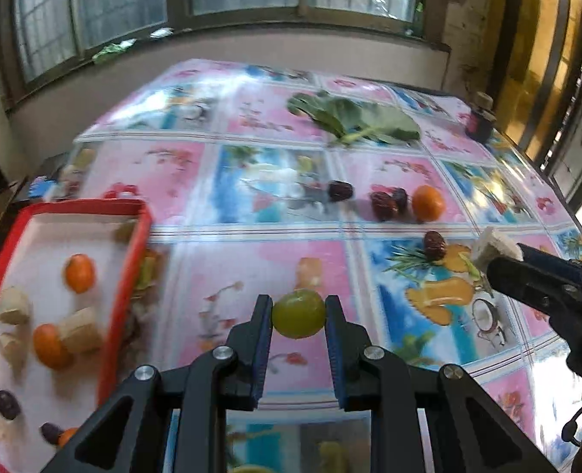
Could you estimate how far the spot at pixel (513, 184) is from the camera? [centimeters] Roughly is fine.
30 centimeters
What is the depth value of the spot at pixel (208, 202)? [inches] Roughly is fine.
10 inches
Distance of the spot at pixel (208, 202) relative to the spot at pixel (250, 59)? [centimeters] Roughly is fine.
110 centimeters
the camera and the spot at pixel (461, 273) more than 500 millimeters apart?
no
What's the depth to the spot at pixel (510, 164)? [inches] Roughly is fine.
13 inches
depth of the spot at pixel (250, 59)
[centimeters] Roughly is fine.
102 centimeters
